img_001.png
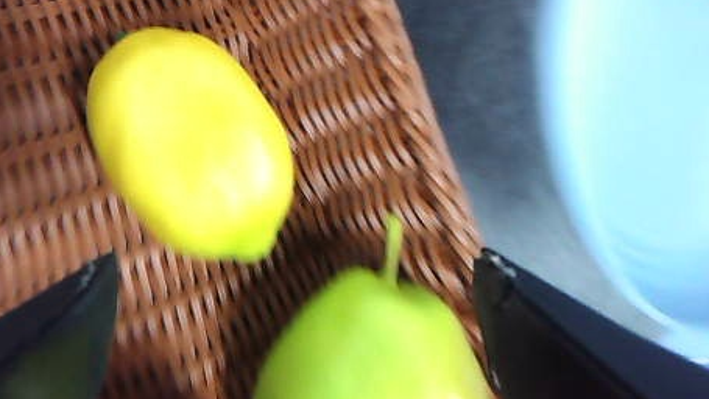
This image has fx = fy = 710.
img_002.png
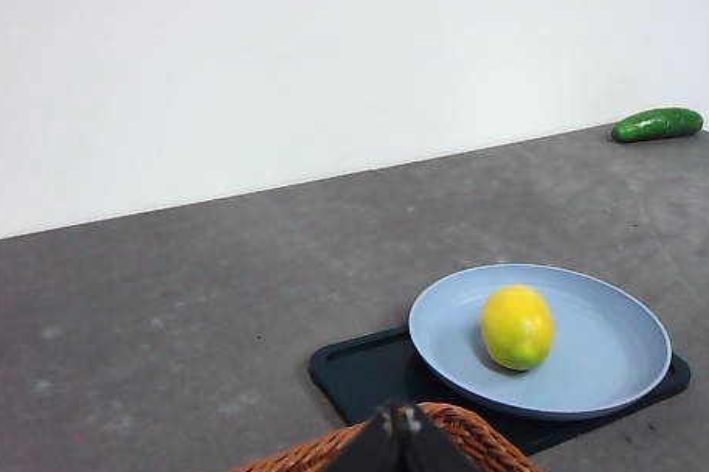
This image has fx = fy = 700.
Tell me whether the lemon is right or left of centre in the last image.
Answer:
right
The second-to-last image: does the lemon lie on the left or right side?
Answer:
left
